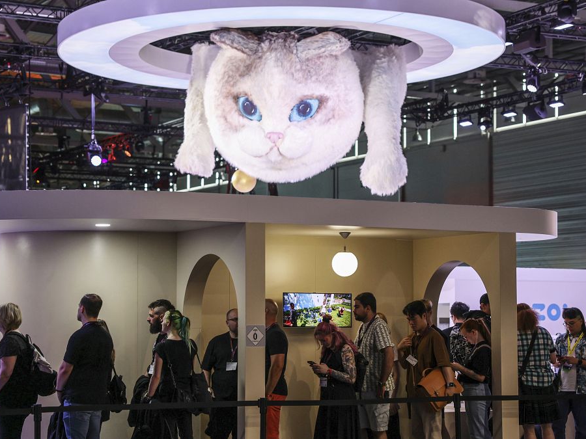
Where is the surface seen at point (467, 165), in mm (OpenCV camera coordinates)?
(4509, -1401, 23995)

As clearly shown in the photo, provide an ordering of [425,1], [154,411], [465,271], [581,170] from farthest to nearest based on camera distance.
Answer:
[581,170] → [465,271] → [154,411] → [425,1]

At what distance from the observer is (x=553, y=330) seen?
19.7 m

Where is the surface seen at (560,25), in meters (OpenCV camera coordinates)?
(3.94, -2.86, 13.70)

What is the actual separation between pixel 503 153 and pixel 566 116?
6.07 feet

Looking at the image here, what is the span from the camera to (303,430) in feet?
32.1

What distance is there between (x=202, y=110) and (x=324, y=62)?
1251mm

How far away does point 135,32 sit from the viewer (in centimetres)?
659

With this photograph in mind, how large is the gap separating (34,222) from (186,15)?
317 centimetres

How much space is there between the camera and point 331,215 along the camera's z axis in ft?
27.4

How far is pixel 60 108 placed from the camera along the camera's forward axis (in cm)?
2464

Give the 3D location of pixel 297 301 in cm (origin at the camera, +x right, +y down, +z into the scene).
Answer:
(5, 88, 985)

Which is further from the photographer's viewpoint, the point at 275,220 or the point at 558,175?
the point at 558,175

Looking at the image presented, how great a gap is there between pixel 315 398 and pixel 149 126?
12.8 m

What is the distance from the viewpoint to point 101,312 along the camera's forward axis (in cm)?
934

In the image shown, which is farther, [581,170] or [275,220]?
[581,170]

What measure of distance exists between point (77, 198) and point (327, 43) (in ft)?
8.63

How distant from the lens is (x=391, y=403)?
8.51 metres

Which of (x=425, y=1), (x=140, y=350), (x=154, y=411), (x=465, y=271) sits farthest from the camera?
(x=465, y=271)

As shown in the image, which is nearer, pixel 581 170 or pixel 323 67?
pixel 323 67

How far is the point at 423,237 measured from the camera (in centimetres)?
1026

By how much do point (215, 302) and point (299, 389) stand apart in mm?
1298

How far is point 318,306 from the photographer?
995 centimetres
